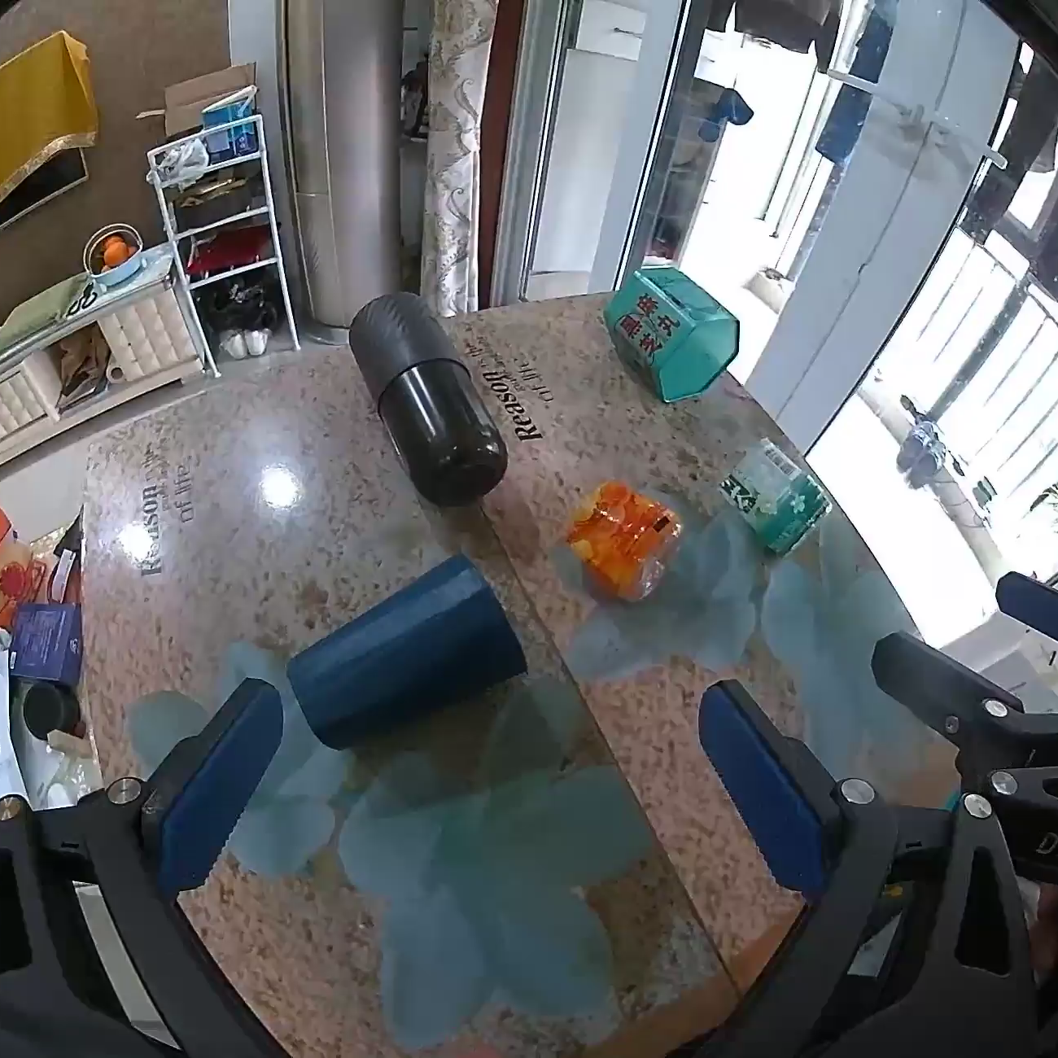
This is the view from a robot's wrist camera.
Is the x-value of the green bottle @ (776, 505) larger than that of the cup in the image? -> yes
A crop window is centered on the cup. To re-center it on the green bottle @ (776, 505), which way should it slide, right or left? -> right
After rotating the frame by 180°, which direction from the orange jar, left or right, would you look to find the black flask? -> right
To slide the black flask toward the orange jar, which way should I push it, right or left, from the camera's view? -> right
